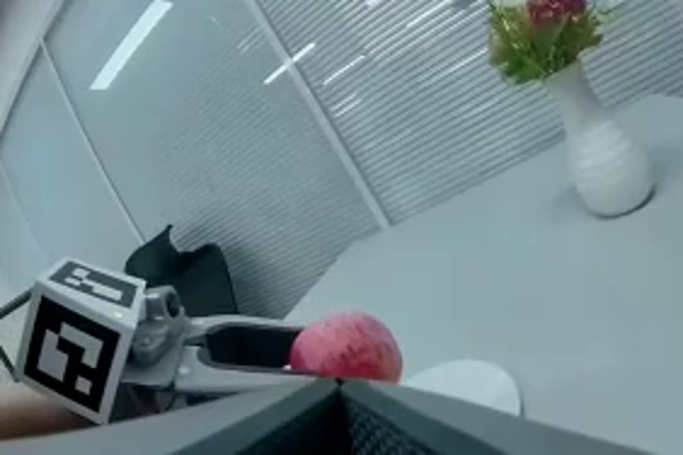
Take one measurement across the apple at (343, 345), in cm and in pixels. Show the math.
Physical size ≈ 6.9 cm
Edges: (294, 341), (398, 350)
Size in the image = sqrt((398 - 294)^2 + (350 - 341)^2) = 104 px
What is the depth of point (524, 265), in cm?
46.6
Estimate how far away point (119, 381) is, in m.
0.18
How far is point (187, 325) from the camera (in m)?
0.25
